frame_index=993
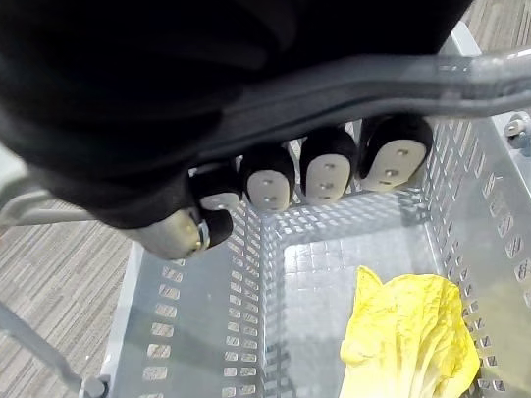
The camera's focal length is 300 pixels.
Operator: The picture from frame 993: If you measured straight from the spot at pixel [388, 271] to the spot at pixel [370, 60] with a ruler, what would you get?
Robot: The real-world distance between the spot at pixel [388, 271] and the spot at pixel [370, 60] is approximately 0.313 meters.
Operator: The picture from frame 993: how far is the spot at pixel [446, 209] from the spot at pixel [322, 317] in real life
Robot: A string stretched from the spot at pixel [322, 317] to the spot at pixel [446, 209] would measure 0.170 meters.
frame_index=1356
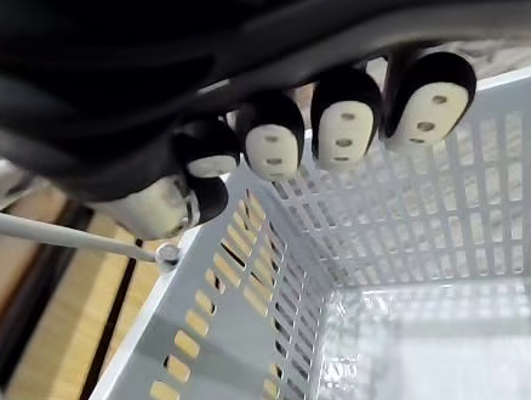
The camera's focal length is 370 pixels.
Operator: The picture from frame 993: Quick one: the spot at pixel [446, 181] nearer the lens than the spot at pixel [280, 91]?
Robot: no
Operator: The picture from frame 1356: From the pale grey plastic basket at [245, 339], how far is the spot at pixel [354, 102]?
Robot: The vector from the pale grey plastic basket at [245, 339] to the spot at pixel [354, 102] has a length of 0.239 meters.
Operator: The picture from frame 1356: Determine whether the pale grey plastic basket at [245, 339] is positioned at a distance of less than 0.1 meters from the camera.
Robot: no
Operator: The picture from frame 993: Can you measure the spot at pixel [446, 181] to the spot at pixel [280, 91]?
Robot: The distance separating the spot at pixel [446, 181] and the spot at pixel [280, 91] is roughly 0.249 meters.
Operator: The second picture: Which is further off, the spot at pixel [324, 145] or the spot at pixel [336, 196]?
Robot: Between the spot at pixel [336, 196] and the spot at pixel [324, 145], the one that lies farther from the camera is the spot at pixel [336, 196].
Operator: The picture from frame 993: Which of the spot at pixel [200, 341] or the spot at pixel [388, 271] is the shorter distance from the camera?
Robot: For the spot at pixel [200, 341] versus the spot at pixel [388, 271], closer to the camera is the spot at pixel [200, 341].
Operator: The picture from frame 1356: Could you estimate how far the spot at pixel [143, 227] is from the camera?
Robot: The spot at pixel [143, 227] appears at a camera distance of 0.093 meters.
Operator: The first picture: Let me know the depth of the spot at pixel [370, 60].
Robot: The image puts the spot at pixel [370, 60] at a depth of 0.066 meters.
